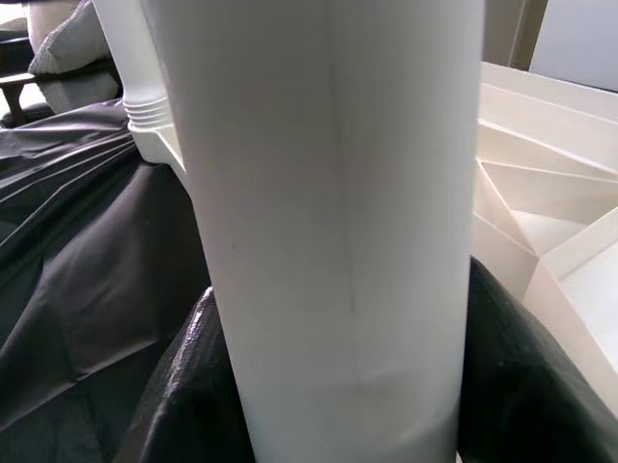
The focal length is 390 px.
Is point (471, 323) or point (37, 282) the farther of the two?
point (37, 282)

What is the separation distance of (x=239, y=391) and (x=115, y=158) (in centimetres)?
33.1

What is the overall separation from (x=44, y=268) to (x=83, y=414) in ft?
0.368

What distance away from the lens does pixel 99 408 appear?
0.513 feet

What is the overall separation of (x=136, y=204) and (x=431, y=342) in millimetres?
275

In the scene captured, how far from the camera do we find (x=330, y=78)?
0.047 m

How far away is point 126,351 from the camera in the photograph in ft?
0.595

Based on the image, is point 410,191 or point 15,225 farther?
point 15,225

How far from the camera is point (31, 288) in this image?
215 millimetres

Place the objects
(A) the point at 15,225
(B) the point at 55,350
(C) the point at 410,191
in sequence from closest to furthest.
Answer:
1. (C) the point at 410,191
2. (B) the point at 55,350
3. (A) the point at 15,225

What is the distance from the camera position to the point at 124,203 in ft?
0.942

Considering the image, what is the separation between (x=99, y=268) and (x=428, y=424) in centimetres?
22.2

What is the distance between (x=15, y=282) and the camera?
0.722 feet

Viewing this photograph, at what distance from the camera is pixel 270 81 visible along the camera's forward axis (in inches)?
1.90

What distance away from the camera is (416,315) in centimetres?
5.4

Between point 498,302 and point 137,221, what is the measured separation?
10.07 inches

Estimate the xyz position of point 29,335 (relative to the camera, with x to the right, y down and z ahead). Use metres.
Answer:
(-0.133, 0.051, 0.186)

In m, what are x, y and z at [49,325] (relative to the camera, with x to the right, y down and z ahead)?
(-0.128, 0.048, 0.193)

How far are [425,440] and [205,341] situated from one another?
37mm

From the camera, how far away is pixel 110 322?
197mm

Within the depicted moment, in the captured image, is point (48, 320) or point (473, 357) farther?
point (48, 320)

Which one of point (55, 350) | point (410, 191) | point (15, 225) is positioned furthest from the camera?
point (15, 225)

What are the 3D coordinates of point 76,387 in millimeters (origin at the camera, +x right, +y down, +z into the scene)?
(-98, 67, 164)
